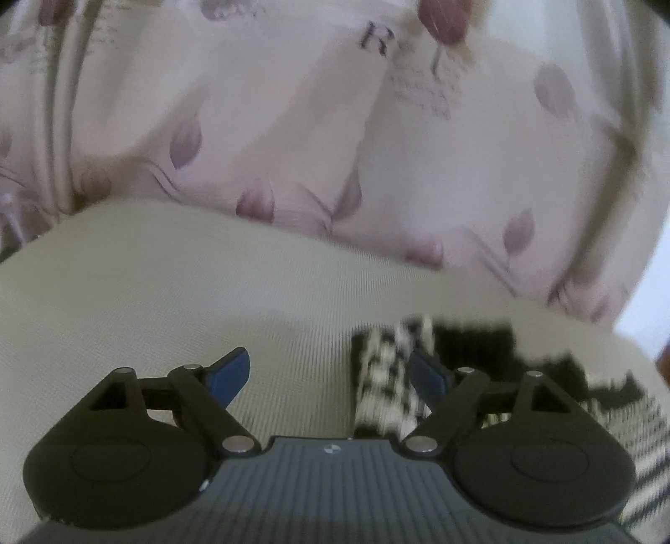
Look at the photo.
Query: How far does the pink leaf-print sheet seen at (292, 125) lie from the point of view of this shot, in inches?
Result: 14.2 in.
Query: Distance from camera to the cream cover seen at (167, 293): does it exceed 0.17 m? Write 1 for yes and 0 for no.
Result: 1
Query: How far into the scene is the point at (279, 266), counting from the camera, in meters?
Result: 0.352 m.
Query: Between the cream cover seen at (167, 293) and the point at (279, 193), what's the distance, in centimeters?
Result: 21.1 cm.
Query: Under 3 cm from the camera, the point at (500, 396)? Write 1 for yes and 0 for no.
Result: 0
